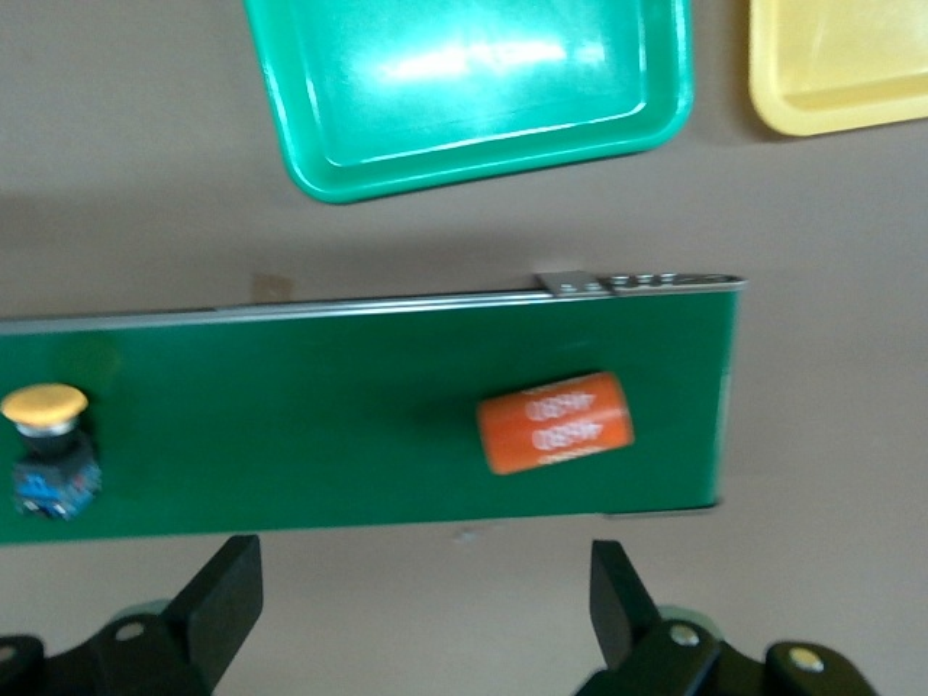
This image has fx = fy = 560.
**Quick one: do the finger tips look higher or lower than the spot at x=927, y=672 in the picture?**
Higher.

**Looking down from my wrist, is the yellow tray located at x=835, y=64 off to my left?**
No.

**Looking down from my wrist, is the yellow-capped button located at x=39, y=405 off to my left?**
Yes.

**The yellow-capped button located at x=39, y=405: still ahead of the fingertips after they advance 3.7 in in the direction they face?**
Yes.

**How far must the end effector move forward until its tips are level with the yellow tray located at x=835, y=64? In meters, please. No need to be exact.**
0.21 m.

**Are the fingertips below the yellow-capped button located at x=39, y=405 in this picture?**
Yes.

